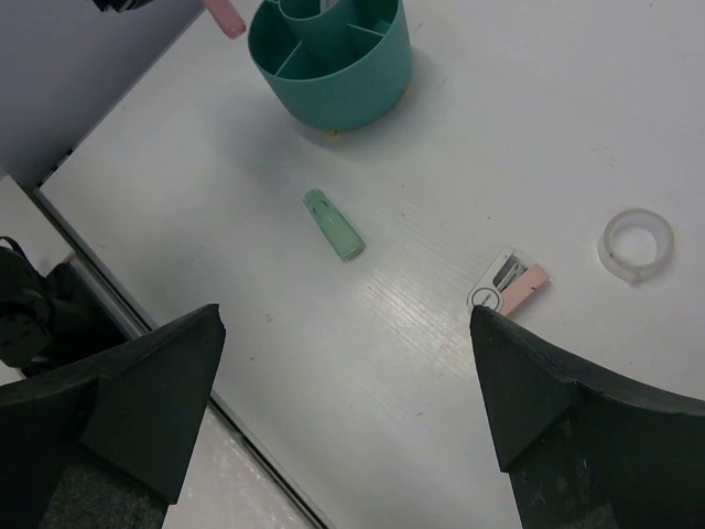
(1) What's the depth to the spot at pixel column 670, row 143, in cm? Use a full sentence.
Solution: Along the camera's viewing axis, the spot at pixel column 670, row 143 is 36.5 centimeters out.
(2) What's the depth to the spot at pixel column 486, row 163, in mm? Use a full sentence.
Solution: The estimated depth of the spot at pixel column 486, row 163 from the camera is 404 millimeters.
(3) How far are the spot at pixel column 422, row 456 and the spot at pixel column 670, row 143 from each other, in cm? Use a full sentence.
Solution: The Euclidean distance from the spot at pixel column 422, row 456 to the spot at pixel column 670, row 143 measures 33.4 centimeters.
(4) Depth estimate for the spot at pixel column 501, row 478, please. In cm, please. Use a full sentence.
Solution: Along the camera's viewing axis, the spot at pixel column 501, row 478 is 31.6 centimeters out.
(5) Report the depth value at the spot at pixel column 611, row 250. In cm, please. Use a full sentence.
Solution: The estimated depth of the spot at pixel column 611, row 250 from the camera is 33.2 centimeters.
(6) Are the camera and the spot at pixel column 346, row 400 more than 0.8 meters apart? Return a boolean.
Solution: false
